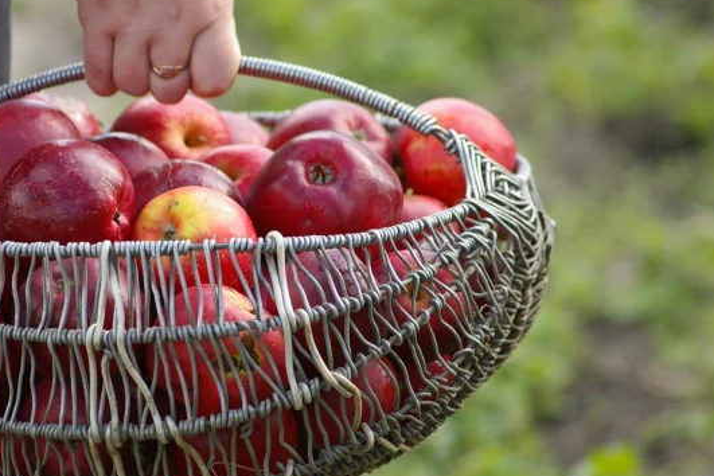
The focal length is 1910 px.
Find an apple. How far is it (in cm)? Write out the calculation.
Location: (324, 188)
Edges: (248, 192), (400, 186)
Size in the image = √((400 - 248)² + (192 - 186)²) = 152 px
Actual size ≈ 7.7 cm
Depth = focal length · actual size / size in the image = 1910 · 7.7 / 152 = 96.8 cm
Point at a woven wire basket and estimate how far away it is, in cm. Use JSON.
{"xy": [179, 348], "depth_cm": 85.5}
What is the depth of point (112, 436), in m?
0.845
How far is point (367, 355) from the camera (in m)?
0.876
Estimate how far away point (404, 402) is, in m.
0.910
